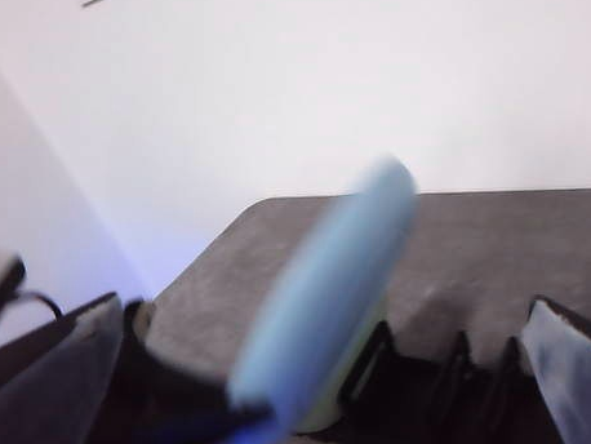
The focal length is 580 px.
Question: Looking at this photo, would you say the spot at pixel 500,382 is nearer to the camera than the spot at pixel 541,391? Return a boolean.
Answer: false

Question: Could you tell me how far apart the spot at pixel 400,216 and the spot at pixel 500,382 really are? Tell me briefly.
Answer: Somewhere around 11.4 in.

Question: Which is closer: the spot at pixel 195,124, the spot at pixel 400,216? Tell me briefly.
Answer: The spot at pixel 400,216, by the look of it.

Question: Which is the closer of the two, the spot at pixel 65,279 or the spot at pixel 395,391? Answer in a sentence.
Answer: The spot at pixel 395,391 is nearer the lens.

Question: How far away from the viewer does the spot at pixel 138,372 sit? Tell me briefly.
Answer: 11.1 in or so.

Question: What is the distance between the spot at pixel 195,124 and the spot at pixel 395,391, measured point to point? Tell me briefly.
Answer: Around 28.2 in.

